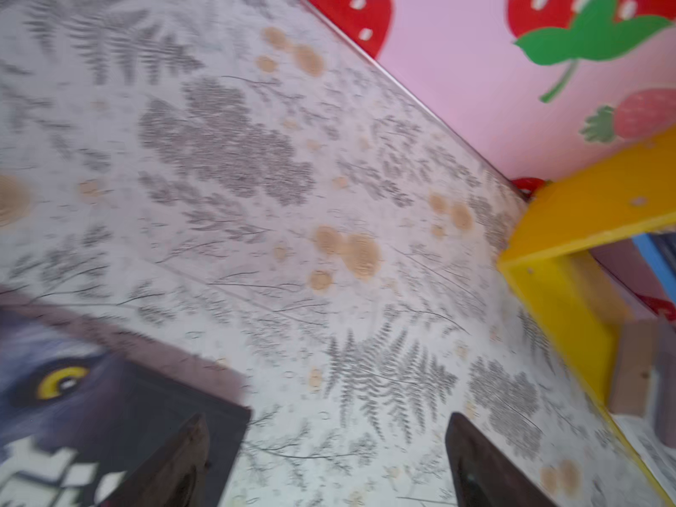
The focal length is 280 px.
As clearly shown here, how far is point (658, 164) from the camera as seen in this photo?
12.60 inches

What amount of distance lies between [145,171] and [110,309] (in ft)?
0.338

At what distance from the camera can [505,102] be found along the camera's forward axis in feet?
1.343

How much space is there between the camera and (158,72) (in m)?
0.253

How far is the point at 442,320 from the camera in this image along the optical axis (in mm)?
325

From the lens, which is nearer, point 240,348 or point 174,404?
point 174,404

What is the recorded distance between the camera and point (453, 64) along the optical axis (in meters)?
0.395

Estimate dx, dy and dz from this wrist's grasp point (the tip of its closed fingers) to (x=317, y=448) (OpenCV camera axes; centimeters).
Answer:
(-1.3, 9.5, 13.5)

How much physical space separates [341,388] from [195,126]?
0.255 m

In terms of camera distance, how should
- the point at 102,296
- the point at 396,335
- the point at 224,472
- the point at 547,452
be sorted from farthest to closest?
the point at 547,452, the point at 396,335, the point at 102,296, the point at 224,472

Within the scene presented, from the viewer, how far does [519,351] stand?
369mm

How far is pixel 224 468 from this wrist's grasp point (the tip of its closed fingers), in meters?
0.126

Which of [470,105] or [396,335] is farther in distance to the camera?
[470,105]

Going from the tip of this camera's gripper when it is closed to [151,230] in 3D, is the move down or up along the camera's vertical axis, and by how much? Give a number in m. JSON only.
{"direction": "up", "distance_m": 0.072}

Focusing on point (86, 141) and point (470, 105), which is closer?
point (86, 141)

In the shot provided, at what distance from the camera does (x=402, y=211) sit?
13.43 inches

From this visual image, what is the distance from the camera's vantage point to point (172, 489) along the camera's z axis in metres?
0.067

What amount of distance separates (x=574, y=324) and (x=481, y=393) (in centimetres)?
21.6

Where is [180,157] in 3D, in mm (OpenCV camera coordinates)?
(-135, -76, 241)

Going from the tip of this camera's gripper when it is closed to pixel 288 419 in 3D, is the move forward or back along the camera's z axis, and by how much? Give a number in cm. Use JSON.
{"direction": "forward", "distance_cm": 13.1}

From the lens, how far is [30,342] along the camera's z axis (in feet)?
0.514

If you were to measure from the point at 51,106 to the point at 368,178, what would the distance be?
0.906 feet

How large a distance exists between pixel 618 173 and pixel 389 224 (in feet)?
0.953

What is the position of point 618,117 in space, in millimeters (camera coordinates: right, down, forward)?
(356, -161, 382)

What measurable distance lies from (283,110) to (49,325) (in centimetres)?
25.7

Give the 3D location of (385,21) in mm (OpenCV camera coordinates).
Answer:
(60, -279, 382)

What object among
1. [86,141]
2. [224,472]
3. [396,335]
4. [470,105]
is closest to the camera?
[224,472]
